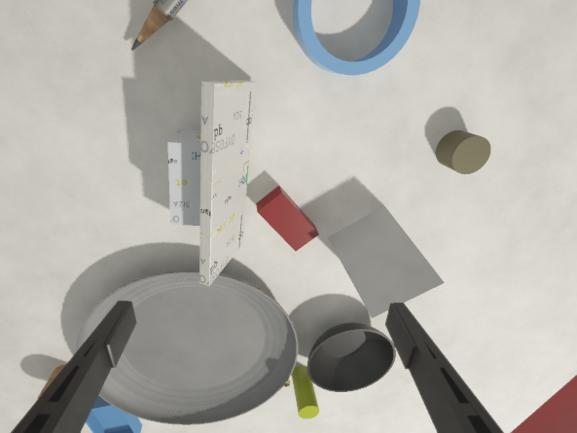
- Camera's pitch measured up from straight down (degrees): 29°
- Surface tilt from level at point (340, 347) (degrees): 0°
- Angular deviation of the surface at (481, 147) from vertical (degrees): 90°
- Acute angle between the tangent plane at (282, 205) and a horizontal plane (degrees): 0°
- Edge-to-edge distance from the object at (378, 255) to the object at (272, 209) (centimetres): 2 cm
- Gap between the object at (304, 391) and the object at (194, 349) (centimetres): 2 cm
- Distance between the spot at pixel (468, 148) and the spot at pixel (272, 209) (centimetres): 19 cm
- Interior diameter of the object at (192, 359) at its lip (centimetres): 26 cm
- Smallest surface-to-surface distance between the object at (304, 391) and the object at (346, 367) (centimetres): 1 cm
